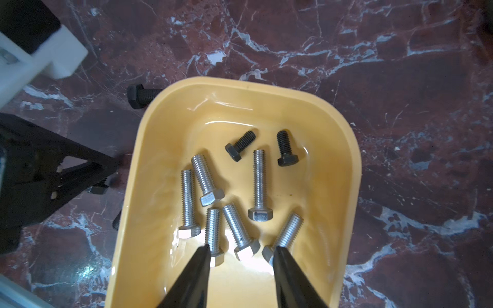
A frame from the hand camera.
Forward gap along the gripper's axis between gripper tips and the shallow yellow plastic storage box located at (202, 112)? The along-axis distance from the fingertips to the shallow yellow plastic storage box located at (202, 112) works out to 11.4 cm.
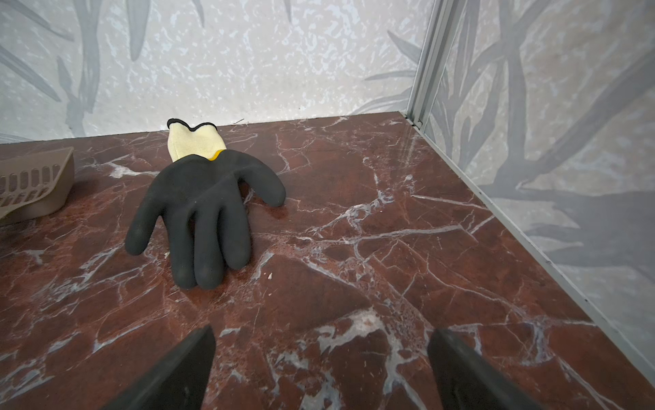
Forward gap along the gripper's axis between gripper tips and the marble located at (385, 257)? The along-axis distance from the fingertips to the marble located at (385, 257) works out to 11.4 cm.
